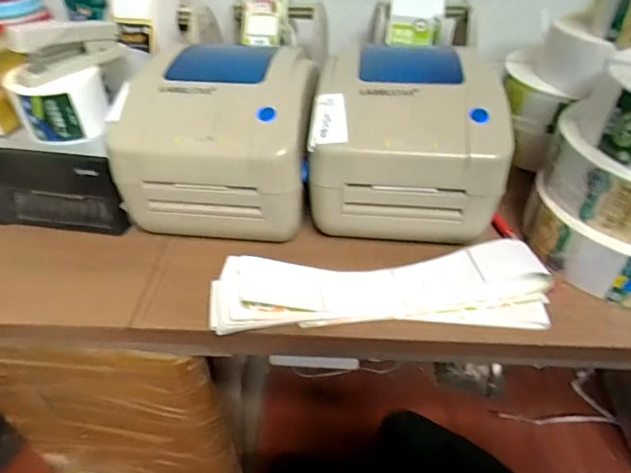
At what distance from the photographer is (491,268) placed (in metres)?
0.476

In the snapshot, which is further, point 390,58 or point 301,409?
point 301,409

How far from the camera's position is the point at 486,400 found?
3.914 ft

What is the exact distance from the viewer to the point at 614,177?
1.401 feet

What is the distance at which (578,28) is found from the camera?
0.581 meters

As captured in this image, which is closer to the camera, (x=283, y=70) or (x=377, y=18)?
(x=283, y=70)

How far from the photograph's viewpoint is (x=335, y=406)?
115.3 centimetres

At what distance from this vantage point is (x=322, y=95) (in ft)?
1.558

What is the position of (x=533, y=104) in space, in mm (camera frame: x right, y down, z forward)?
(301, -182, 635)

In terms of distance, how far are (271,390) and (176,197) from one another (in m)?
0.818

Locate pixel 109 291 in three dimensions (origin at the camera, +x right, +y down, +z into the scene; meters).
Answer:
(-0.220, 0.059, 0.490)

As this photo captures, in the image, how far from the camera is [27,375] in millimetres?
566

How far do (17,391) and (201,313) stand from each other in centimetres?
32.5

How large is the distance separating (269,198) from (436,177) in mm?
168

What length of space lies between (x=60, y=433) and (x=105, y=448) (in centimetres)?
7.0

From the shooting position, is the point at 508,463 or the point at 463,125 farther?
the point at 508,463

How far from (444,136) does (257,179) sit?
18.7 centimetres

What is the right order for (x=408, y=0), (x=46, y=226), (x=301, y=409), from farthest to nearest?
1. (x=301, y=409)
2. (x=408, y=0)
3. (x=46, y=226)

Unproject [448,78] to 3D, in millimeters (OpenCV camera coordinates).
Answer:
(143, -170, 493)

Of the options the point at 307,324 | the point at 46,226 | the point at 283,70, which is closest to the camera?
the point at 307,324

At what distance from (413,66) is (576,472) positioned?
1.042 meters

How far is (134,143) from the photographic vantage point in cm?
45.1

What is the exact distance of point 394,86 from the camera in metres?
0.473
